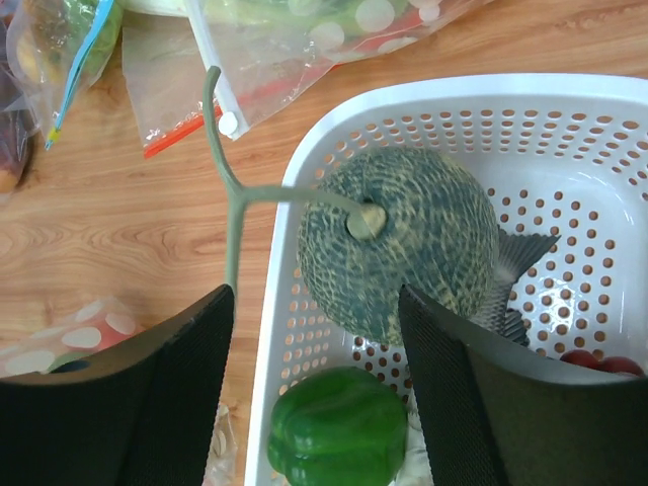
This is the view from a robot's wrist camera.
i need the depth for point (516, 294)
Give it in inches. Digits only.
10.6

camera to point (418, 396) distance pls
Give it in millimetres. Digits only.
115

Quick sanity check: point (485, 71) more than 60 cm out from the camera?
nope

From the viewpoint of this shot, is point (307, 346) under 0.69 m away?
yep

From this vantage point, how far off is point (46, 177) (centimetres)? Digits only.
49.5

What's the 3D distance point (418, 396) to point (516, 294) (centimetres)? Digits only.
18.7

